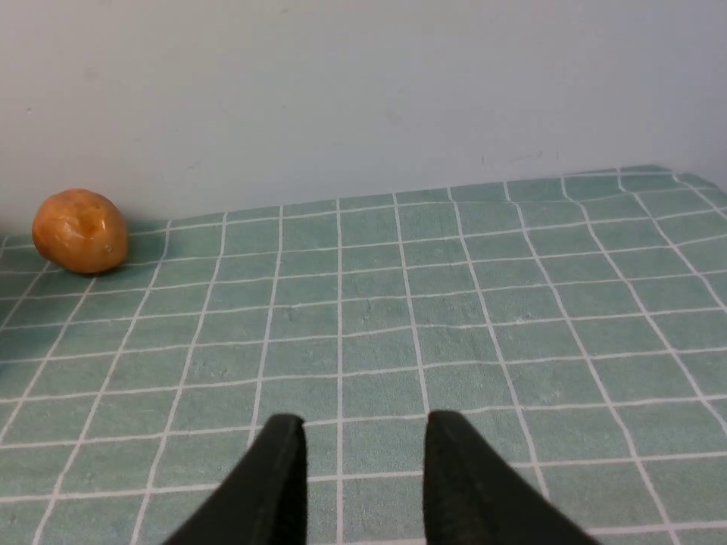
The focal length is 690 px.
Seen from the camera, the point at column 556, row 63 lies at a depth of 502 millimetres.
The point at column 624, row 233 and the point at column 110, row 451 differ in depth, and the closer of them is the point at column 110, row 451.
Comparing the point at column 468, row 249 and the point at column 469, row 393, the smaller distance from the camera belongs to the point at column 469, row 393.
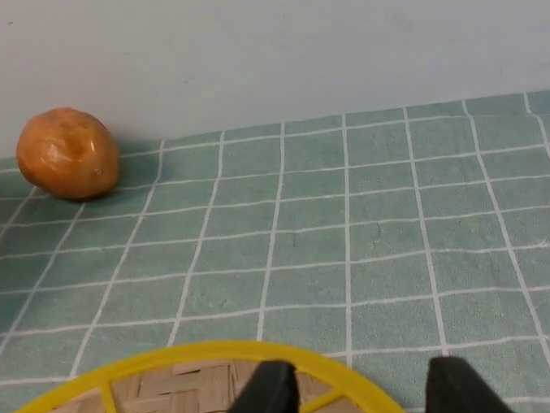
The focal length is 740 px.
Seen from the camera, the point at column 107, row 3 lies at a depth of 507 millimetres.
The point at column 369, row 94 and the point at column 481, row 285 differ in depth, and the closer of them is the point at column 481, row 285.
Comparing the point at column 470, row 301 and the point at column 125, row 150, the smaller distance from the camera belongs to the point at column 470, row 301.
